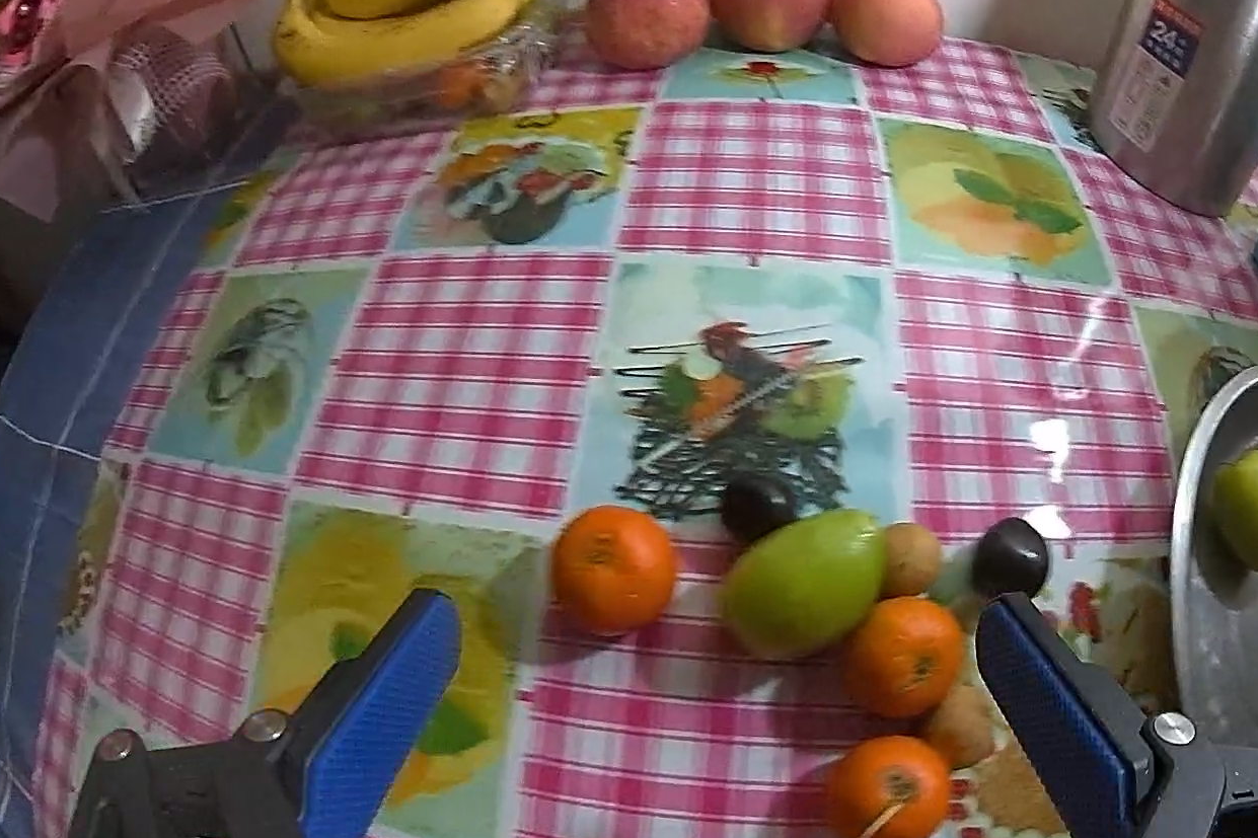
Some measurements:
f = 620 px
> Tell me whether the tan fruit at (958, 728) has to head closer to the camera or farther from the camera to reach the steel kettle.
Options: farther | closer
farther
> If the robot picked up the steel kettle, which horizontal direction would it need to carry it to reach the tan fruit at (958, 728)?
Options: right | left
left
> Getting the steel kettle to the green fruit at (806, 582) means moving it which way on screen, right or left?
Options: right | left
left
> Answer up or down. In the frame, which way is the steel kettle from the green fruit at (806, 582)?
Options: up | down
up
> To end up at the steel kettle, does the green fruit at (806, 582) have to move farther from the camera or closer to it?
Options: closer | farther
farther
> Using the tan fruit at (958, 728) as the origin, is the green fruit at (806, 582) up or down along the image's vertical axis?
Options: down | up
up
